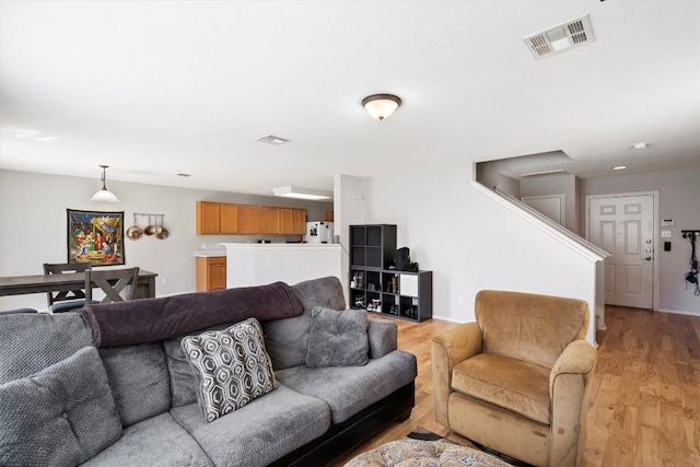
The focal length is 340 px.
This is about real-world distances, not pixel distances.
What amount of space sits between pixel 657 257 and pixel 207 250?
845 cm

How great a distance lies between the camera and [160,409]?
171 cm

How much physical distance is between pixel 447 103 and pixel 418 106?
0.75ft

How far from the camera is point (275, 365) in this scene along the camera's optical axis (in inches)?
87.3

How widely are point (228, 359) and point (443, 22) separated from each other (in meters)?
2.02

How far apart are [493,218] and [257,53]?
12.8 ft

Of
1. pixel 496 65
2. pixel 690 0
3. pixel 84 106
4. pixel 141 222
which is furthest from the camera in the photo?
pixel 141 222

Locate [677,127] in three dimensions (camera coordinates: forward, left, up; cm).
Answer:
(329, -316, 102)

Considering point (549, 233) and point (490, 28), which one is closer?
point (490, 28)

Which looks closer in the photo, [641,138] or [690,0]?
[690,0]

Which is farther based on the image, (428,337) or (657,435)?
(428,337)

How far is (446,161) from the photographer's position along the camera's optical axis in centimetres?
486

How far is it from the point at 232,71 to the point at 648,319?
6433 millimetres

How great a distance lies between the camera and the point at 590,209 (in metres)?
6.28

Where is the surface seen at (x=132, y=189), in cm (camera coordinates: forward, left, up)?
(654, 416, 84)

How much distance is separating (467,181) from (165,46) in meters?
4.15

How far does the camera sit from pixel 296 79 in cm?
229

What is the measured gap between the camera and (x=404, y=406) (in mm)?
2338

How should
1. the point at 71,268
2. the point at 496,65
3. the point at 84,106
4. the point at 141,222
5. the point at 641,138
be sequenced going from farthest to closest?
the point at 141,222, the point at 71,268, the point at 641,138, the point at 84,106, the point at 496,65

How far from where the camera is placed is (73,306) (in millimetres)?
3686

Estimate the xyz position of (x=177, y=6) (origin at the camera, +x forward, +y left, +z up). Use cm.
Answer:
(156, 79, 104)

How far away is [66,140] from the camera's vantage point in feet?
12.1

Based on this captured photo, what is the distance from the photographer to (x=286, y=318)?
2.35 m
